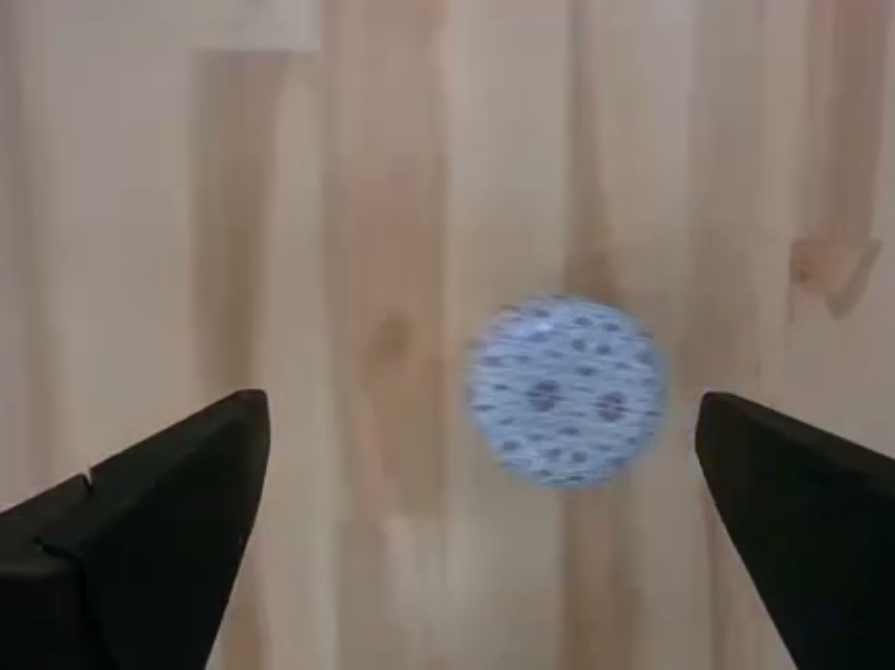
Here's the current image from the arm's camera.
how wide would u say the holder is
In inches, please.
Answer:
2.6 in
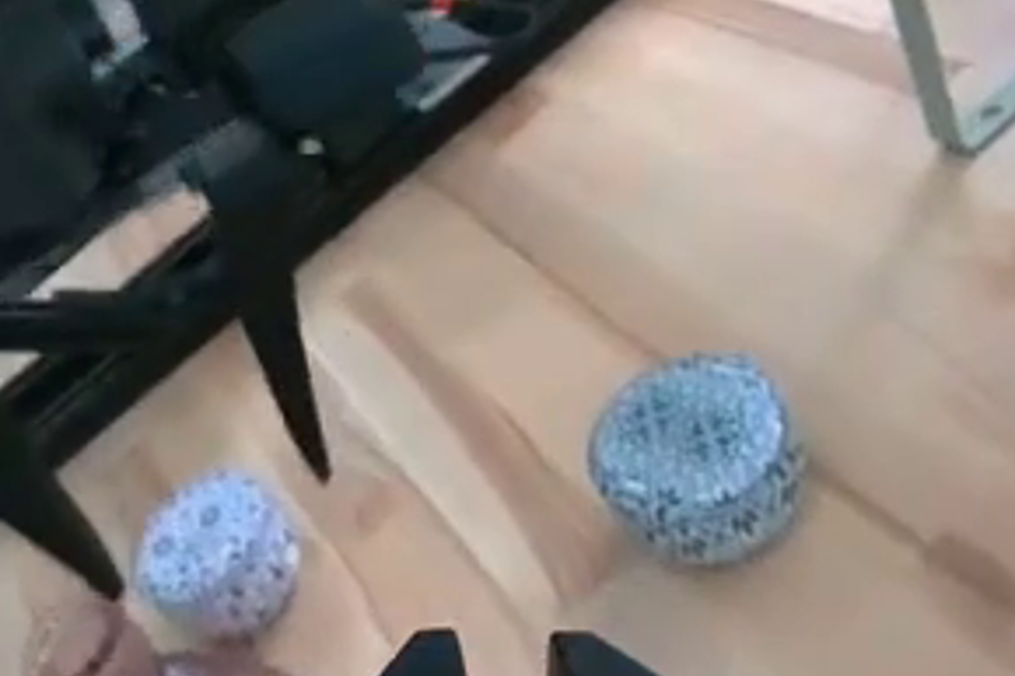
how wide would u say the patterned round holder is
In inches, please.
Answer:
2.3 in
